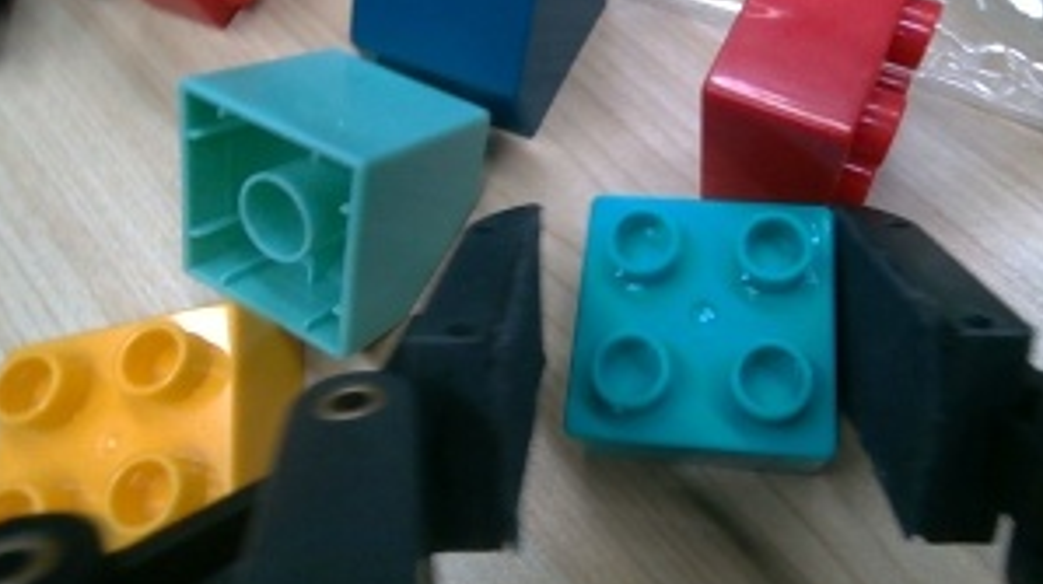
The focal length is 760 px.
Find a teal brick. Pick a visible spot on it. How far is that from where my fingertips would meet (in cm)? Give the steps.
Where the fingertips would meet: pixel (681, 268), depth ≈ 11.2 cm
Teal brick: pixel (701, 344), depth ≈ 8.4 cm
Ahead = object depth − fingertip depth = 8.4 − 11.2 = -2.8 cm
Right of the fingertips ≈ 0.0 cm
Down from the fingertips ≈ 0.6 cm
Straight-line distance = √(ahead² + right² + down²) = √((-2.8)² + 0.0² + 0.6²) = 2.9 cm
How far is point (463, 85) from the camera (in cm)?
12.0
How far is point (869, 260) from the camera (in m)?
0.08
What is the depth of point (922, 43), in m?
0.10
